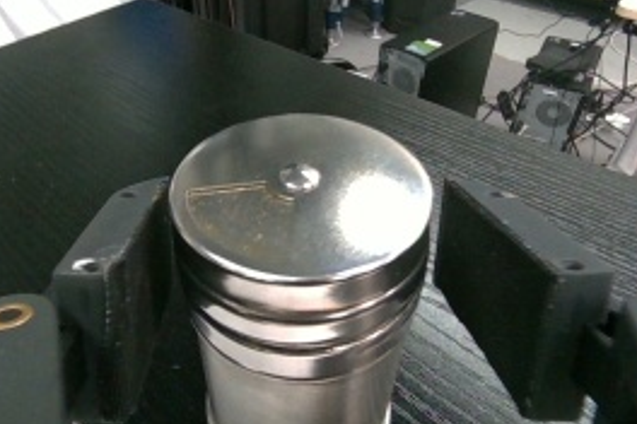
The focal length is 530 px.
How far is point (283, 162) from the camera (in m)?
0.083
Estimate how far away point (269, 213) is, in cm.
7.4
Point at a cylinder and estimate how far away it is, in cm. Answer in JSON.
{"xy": [302, 193], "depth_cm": 7.7}
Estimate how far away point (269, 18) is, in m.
2.010
